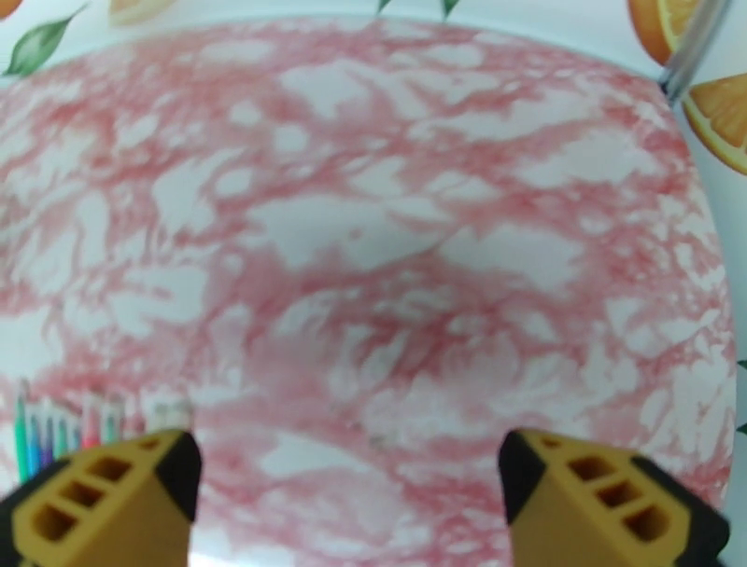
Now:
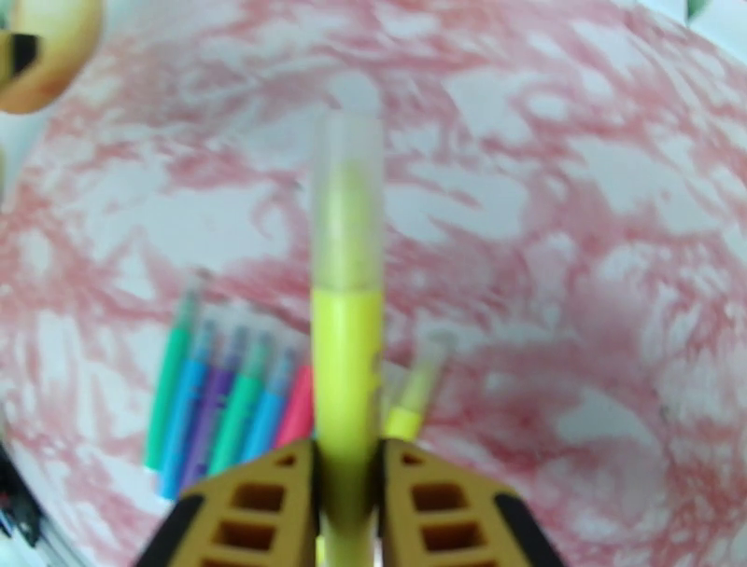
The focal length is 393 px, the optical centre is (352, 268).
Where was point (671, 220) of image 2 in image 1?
[361, 257]
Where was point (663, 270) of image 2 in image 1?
[350, 311]
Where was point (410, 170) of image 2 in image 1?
[125, 277]
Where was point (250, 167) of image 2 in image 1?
[35, 294]
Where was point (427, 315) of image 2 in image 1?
[146, 392]
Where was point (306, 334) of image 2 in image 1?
[83, 416]
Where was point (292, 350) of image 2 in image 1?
[76, 429]
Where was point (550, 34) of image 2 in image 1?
[254, 99]
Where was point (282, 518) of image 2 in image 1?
on the gripper
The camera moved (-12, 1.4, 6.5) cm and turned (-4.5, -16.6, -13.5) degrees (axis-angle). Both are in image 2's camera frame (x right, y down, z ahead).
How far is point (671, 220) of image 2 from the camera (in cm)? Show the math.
Same point in image 1: (361, 257)
Lens distortion: too large to triangulate
Depth by eye ≈ 17.8 cm
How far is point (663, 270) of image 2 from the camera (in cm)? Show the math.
Same point in image 1: (350, 311)
Lens distortion: too large to triangulate
Depth by eye ≈ 17.1 cm
